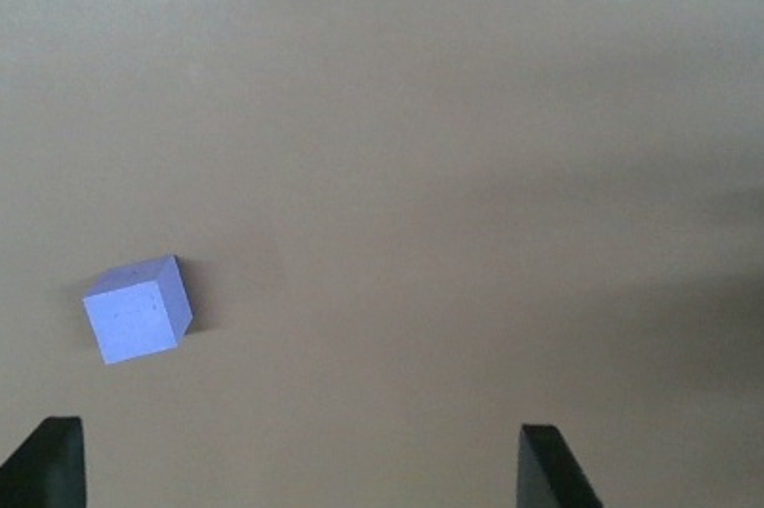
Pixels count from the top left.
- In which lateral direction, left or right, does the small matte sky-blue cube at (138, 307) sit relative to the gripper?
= left
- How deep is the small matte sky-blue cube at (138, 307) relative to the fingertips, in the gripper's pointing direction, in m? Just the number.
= 0.407
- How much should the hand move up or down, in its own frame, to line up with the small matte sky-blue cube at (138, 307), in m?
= down by 0.071
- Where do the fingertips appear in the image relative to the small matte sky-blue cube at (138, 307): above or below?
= below
